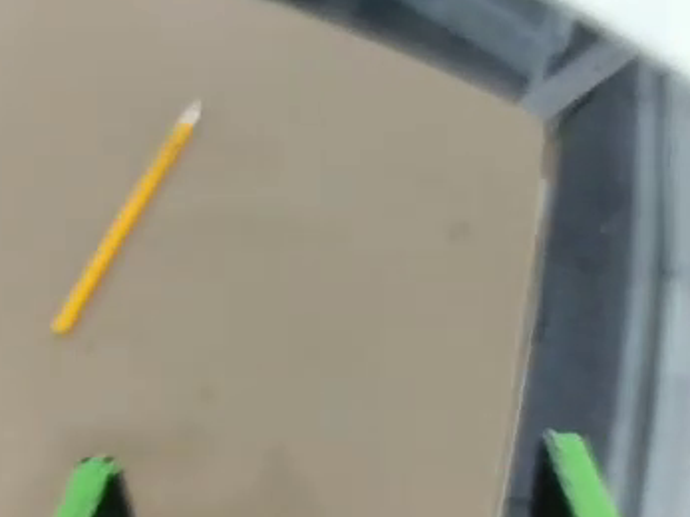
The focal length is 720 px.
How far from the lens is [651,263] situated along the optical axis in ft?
5.860

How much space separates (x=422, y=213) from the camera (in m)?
0.533

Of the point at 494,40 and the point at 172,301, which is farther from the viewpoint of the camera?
the point at 494,40

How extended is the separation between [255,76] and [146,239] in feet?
0.495

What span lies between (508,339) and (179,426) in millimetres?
250

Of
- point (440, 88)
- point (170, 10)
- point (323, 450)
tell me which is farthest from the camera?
point (440, 88)

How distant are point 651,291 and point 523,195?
1.352 meters

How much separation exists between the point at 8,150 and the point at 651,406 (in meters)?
1.607

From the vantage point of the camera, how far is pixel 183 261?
0.456 metres

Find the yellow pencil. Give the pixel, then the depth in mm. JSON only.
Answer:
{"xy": [122, 223], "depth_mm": 446}

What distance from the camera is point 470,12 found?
1744 mm

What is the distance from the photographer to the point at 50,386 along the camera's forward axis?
1.320 ft

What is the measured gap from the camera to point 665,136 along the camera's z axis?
6.363ft

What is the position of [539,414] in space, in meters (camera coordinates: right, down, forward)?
(0.444, 0.350, 1.568)

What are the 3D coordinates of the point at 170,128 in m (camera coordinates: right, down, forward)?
(-0.119, -0.090, 0.479)

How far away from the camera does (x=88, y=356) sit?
0.416 m

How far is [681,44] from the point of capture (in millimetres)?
735

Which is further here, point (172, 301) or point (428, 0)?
point (428, 0)
